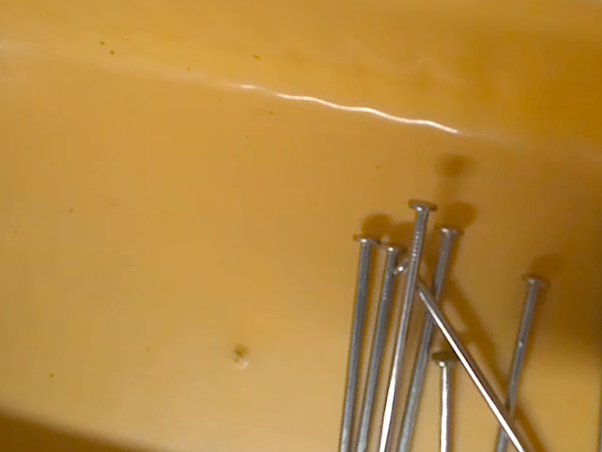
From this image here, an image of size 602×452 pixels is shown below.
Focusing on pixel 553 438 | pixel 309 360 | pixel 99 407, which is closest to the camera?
pixel 553 438

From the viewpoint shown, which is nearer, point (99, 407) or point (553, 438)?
point (553, 438)

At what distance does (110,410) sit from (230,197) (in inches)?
2.54

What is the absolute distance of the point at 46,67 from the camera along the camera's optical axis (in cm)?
17.1

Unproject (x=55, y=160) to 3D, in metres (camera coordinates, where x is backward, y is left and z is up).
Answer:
(-0.171, 0.063, 0.016)

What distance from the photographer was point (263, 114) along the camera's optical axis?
150mm

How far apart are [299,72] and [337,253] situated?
4.4 centimetres

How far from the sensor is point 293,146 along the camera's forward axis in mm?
148

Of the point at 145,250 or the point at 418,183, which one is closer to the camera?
the point at 418,183

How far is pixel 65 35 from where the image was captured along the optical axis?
0.165 metres

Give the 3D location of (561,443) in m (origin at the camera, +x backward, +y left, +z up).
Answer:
(-0.126, -0.064, -0.050)

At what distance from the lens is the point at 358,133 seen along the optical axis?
0.142 metres

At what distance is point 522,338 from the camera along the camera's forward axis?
12.8 centimetres

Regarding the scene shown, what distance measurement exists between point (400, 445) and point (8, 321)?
11.3cm

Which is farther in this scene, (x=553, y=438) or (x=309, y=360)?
(x=309, y=360)

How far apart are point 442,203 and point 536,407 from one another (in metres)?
0.053

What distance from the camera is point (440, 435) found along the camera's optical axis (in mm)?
136

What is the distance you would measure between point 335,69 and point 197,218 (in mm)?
52

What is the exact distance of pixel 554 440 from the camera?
0.127 metres

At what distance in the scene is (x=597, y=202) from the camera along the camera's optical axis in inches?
4.79

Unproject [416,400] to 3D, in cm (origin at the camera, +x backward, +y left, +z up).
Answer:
(-13.8, -3.0, -4.1)

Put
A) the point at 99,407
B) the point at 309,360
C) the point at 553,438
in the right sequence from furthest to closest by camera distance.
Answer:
the point at 99,407, the point at 309,360, the point at 553,438

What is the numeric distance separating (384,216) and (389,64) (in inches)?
1.42
